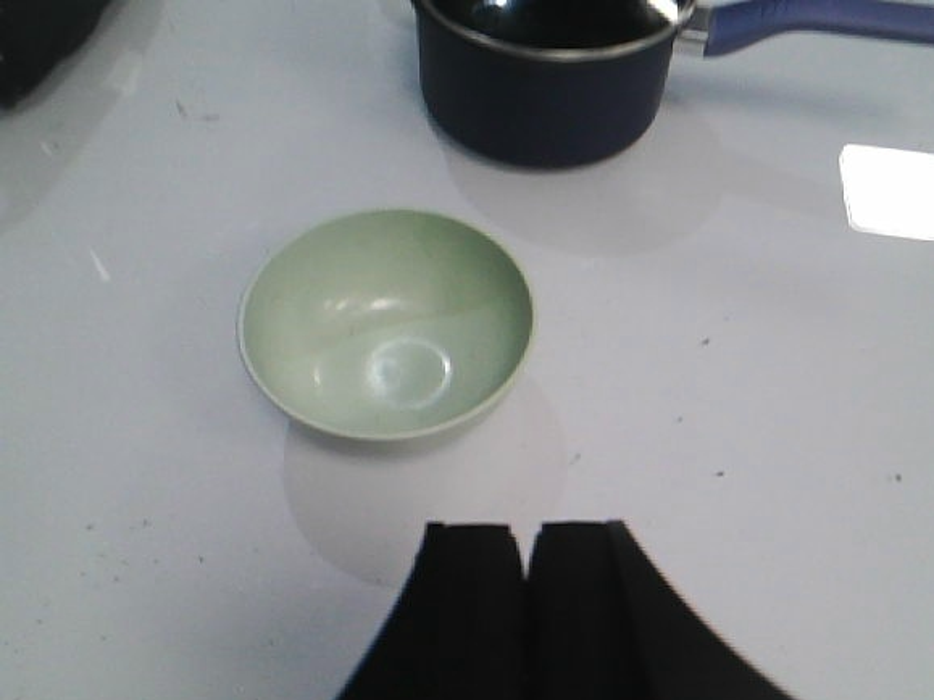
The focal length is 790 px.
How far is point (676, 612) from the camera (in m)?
0.09
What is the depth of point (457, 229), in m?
0.40
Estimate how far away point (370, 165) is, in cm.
49.3
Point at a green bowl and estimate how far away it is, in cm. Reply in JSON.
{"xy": [384, 326], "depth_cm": 43.0}
